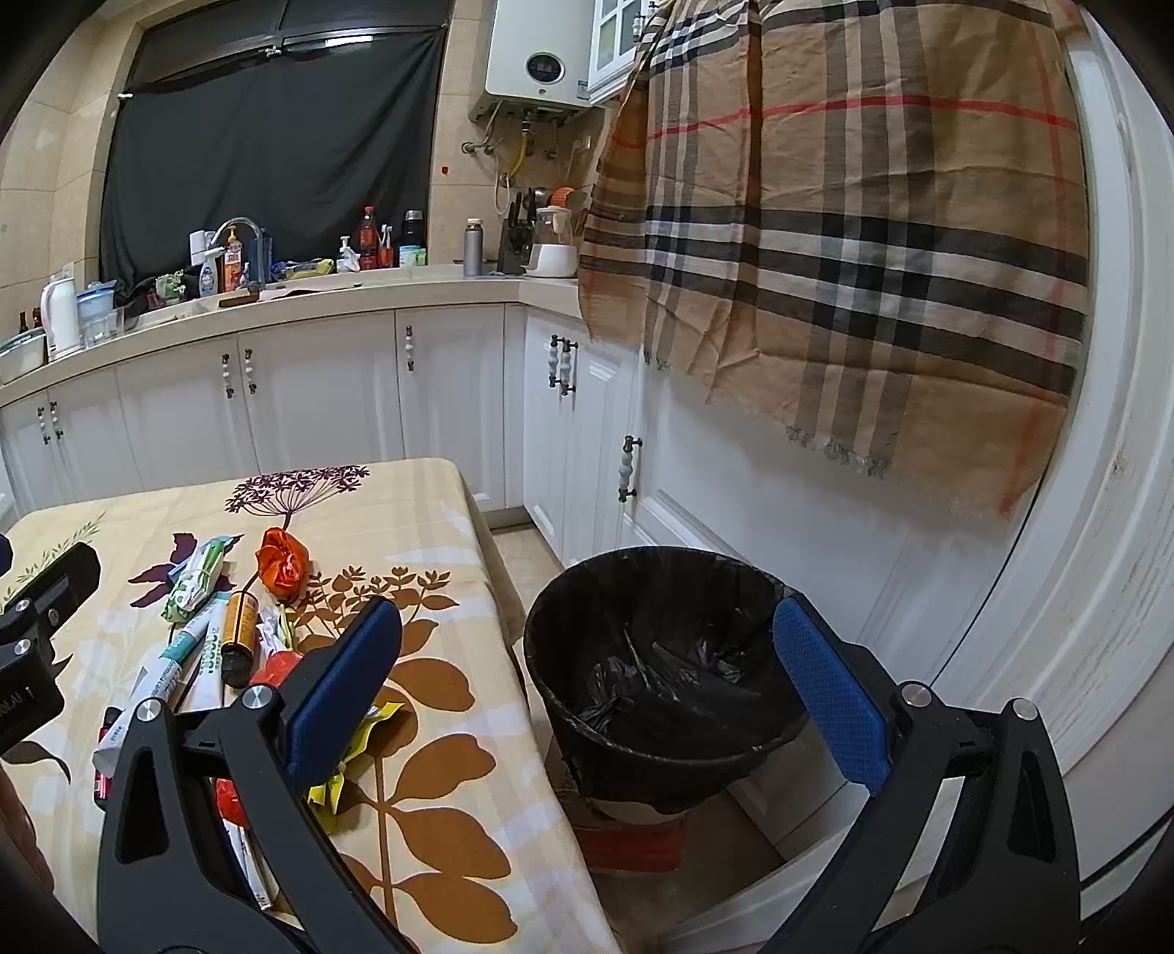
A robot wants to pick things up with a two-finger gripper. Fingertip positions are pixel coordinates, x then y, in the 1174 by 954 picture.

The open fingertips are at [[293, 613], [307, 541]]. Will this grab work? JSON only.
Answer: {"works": true}

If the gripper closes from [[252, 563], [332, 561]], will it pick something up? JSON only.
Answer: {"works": true}

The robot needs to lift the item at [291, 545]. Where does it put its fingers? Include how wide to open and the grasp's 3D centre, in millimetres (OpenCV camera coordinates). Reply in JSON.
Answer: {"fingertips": [[252, 580], [320, 570]], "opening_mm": 61, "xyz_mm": [-232, 78, 281]}

